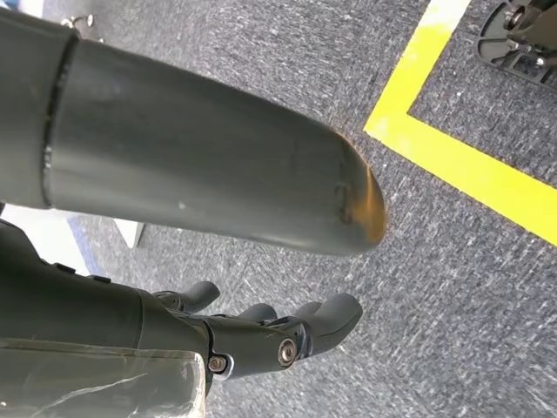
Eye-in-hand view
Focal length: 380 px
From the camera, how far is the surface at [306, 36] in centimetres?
73.6 cm

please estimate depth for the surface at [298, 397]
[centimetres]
76.4 cm

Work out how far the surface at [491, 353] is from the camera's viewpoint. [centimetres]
54.2 cm

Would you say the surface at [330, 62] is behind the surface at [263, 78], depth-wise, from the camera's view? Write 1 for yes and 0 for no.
0

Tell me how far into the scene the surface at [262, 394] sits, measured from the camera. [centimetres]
83.0 cm

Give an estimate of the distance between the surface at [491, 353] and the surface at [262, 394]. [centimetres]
49.1 cm

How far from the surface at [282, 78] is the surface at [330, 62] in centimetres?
11.5 cm

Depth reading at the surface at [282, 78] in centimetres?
77.8 cm

